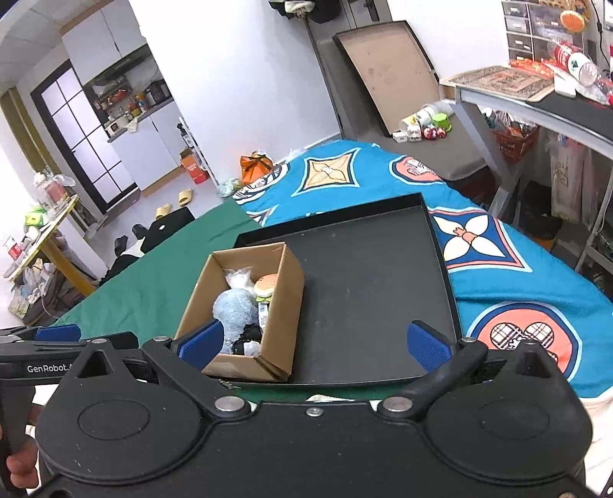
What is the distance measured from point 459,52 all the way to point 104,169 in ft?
11.204

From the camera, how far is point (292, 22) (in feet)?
4.234

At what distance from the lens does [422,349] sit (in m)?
0.108

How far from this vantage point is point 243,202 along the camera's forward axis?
794 mm

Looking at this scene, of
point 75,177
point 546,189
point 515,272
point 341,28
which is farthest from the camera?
point 75,177

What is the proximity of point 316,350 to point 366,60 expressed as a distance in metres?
0.897

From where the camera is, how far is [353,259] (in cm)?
49.7

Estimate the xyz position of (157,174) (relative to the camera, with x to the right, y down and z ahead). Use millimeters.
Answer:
(-1558, -780, 2471)

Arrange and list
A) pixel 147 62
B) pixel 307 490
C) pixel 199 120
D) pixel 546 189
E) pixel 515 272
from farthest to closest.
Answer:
pixel 147 62, pixel 199 120, pixel 546 189, pixel 515 272, pixel 307 490

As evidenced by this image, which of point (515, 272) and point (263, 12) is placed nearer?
point (515, 272)

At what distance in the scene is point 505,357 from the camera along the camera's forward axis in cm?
7.4

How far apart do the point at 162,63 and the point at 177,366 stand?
173.5cm

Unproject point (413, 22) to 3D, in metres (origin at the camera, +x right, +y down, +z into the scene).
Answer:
(0.374, -0.863, 0.763)

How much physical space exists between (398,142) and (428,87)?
324 mm

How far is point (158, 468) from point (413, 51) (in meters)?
1.192

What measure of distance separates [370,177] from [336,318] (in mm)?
378

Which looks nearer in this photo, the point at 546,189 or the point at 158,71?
the point at 546,189

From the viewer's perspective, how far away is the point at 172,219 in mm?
1393

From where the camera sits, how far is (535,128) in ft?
1.796

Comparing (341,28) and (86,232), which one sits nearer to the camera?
(341,28)

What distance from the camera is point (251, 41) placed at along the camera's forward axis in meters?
1.290

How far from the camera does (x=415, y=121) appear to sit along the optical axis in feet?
2.636

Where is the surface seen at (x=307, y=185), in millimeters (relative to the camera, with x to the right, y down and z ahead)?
(-17, -176, 735)
